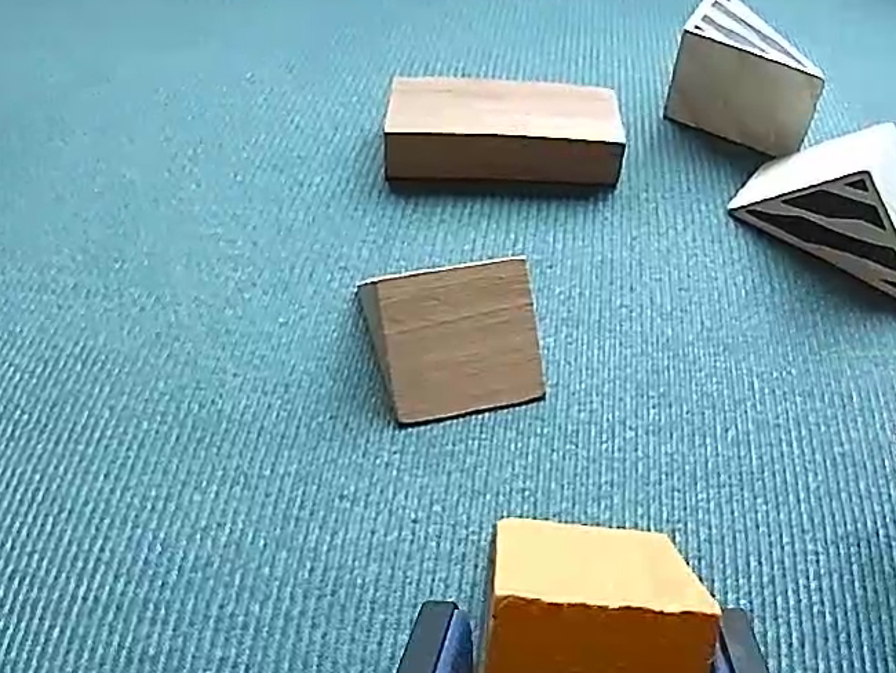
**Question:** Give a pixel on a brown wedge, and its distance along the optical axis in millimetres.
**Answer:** 455,339, 156mm

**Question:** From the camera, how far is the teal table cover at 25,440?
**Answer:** 139mm.

